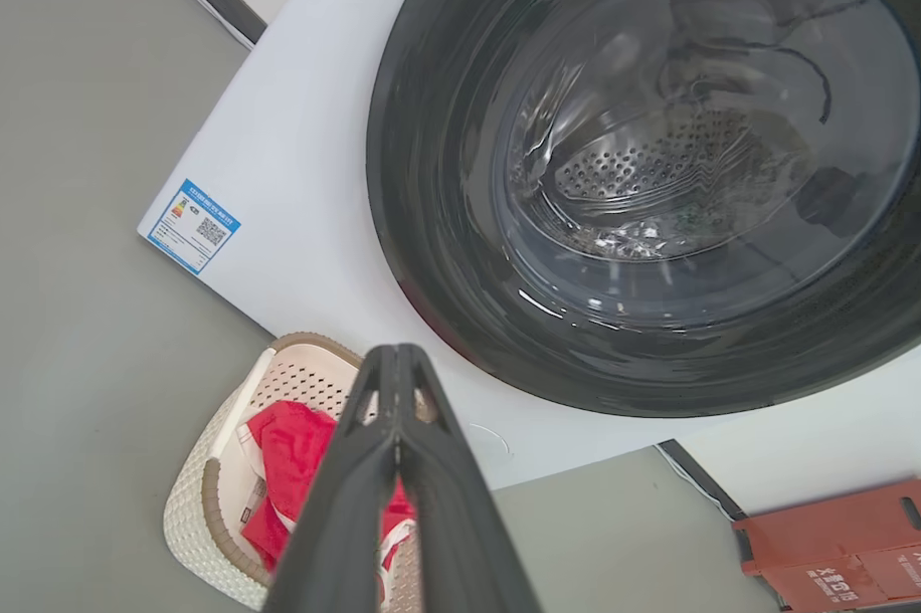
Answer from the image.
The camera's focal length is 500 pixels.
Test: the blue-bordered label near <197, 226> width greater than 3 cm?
Yes.
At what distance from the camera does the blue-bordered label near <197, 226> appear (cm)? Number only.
56.7
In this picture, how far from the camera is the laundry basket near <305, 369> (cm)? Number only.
55.9
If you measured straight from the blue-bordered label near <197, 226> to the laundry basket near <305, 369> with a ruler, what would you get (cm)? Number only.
20.7
